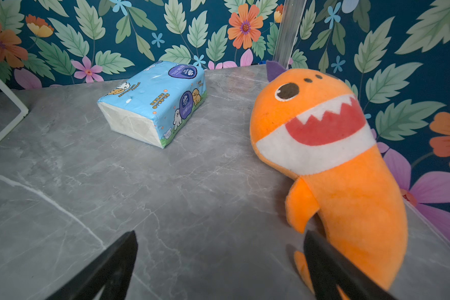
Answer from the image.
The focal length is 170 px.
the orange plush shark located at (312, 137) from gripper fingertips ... 5 inches
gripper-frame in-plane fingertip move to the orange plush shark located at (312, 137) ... 3 inches right and 1 inch up
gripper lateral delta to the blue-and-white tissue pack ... 3 inches left
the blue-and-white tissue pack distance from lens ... 8 inches
